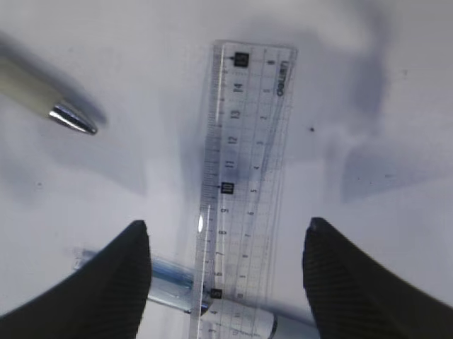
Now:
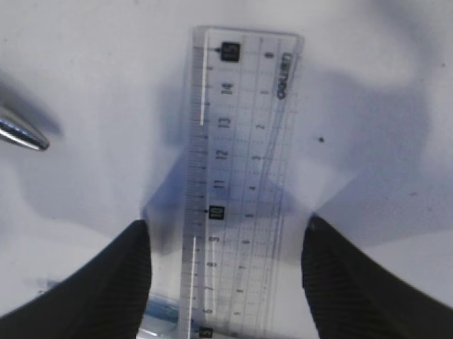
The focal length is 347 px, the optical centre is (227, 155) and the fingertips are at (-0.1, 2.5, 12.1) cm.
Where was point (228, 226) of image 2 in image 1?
[236, 200]
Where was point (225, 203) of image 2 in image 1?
[234, 180]
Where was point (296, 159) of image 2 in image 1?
[292, 145]
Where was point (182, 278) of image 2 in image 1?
[198, 244]
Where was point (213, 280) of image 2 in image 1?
[223, 246]
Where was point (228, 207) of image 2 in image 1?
[236, 184]
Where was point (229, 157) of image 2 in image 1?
[238, 142]
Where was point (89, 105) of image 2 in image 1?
[130, 100]
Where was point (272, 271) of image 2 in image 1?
[273, 238]
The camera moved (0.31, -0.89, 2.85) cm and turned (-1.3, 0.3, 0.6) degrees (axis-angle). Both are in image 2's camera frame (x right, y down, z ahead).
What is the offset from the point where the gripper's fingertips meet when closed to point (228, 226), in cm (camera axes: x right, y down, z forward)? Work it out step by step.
Same point in image 1: (236, 200)
Lens distortion: small
Without the rotation = (236, 200) rotated by (1.3, -0.3, -0.6) degrees = (235, 192)
Shift in y = 192 - 226 = -34 px
Pixels from centre = 192 - 155 = 37 px
Depth = (focal length * move down - pixels from centre * move ahead) / shift = (347 * (-0.89) - 37 * 2.85) / (-34) = (-308.83 - 105.45) / (-34) = -414.28 / (-34) = 12.2 cm
Right of the camera = (x - centre x) * depth / focal length = (228 - 227) * 12.2 / 347 = 0.0 cm
Down from the camera = (y - centre y) * depth / focal length = (226 - 155) * 12.2 / 347 = 2.5 cm
From the fingertips = (right, down, depth) - fingertips = (0.0, 2.5, 12.2) - (-0.1, 2.5, 12.1) = (0.1, 0.0, 0.1) cm
If I closed now, would that point be between the fingertips? yes
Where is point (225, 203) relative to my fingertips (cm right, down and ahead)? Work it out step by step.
Same point in image 1: (234, 180)
Lens distortion: small
Without the rotation = (234, 180) rotated by (1.3, -0.3, -0.6) degrees = (232, 172)
Shift in y = 172 - 203 = -31 px
Pixels from centre = 172 - 155 = 17 px
Depth = (focal length * move down - pixels from centre * move ahead) / shift = (347 * (-0.89) - 17 * 2.85) / (-31) = (-308.83 - 48.45) / (-31) = -357.28 / (-31) = 11.5 cm
Right of the camera = (x - centre x) * depth / focal length = (225 - 227) * 11.5 / 347 = -0.1 cm
Down from the camera = (y - centre y) * depth / focal length = (203 - 155) * 11.5 / 347 = 1.6 cm
From the fingertips = (right, down, depth) - fingertips = (-0.1, 1.6, 11.5) - (-0.1, 2.5, 12.1) = (0.0, -0.9, -0.6) cm
If I closed now, would that point be between the fingertips? maybe
